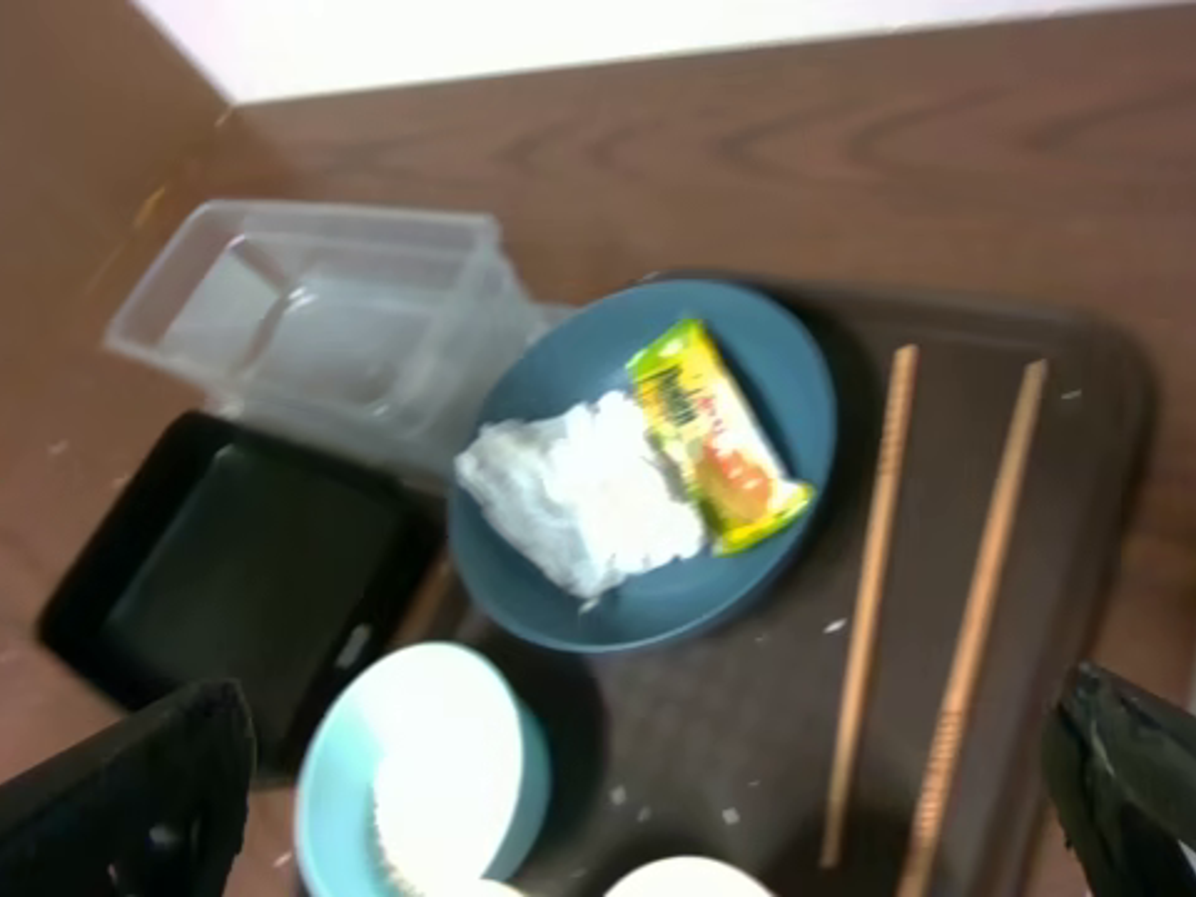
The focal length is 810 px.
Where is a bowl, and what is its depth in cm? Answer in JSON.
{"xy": [429, 718], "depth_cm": 40.1}
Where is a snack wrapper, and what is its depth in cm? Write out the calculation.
Pixel: (706, 434)
Opposite edges: (674, 462), (751, 411)
Apparent size = sqrt((751 - 674)^2 + (462 - 411)^2) = 92 px
Actual size: about 4.6 cm
Depth = focal length * actual size / apparent size = 810 * 4.6 / 92 = 40.5 cm
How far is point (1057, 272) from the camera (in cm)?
39.9
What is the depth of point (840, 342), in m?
0.427
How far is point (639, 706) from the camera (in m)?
0.375
